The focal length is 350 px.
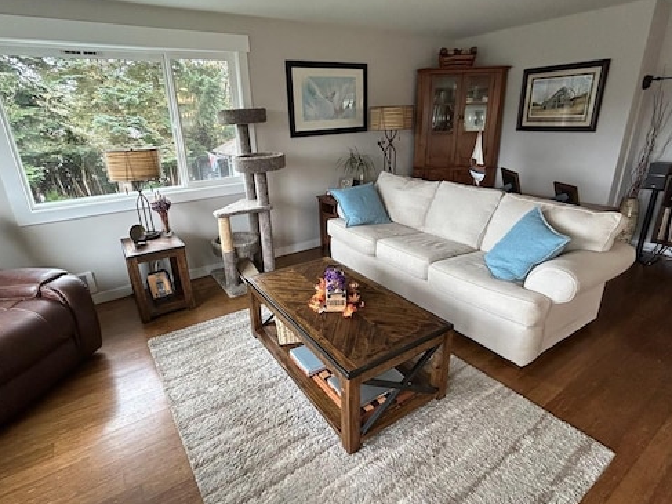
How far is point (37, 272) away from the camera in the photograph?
202 centimetres

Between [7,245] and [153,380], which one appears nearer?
[153,380]

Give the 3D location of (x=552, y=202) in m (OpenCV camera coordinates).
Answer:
(1.46, -0.34, 2.45)

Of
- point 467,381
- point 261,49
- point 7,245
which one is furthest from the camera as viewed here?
point 261,49

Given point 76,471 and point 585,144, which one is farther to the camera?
point 585,144

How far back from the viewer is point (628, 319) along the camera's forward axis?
251cm

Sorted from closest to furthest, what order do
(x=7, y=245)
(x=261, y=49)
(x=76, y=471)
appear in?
(x=76, y=471) < (x=7, y=245) < (x=261, y=49)

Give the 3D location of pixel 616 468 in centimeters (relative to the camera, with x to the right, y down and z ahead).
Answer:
(114, 88, 150)

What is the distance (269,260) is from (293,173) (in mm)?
1011

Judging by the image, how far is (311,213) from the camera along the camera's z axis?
3883 millimetres

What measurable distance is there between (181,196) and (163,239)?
544mm

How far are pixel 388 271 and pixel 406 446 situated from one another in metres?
1.34

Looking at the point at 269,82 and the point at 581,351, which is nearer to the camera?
the point at 581,351

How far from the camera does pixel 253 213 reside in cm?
306

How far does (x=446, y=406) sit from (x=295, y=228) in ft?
8.10

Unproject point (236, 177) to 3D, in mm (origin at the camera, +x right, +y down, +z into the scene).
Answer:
(-972, -721, 3355)

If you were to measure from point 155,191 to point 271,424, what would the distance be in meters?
2.22

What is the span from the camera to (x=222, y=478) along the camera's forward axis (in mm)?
1465

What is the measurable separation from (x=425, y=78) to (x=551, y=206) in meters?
2.43

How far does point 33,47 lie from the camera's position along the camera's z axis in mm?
2312

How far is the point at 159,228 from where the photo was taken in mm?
3035

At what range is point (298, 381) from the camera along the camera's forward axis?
6.08 ft

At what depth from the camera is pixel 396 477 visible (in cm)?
147
